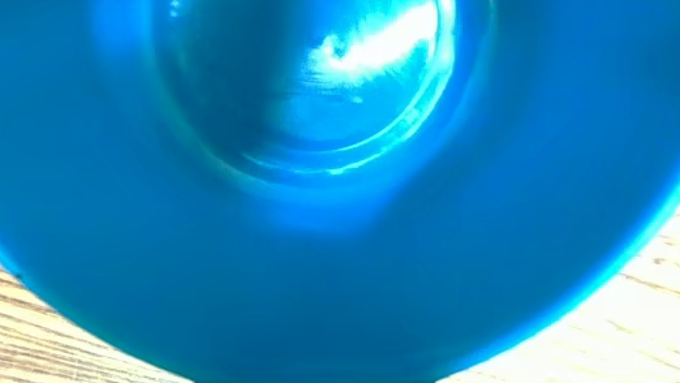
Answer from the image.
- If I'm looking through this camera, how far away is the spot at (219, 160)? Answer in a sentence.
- The camera sees the spot at (219, 160) at a depth of 9.3 centimeters.
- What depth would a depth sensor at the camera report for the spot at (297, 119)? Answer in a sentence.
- The camera's distance to the spot at (297, 119) comes out to 9.2 centimeters.
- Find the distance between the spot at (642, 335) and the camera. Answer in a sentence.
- The camera sees the spot at (642, 335) at a depth of 11.7 centimeters.
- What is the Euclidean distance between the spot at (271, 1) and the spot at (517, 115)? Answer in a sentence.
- The spot at (517, 115) lies at a distance from the spot at (271, 1) of about 5.5 centimeters.
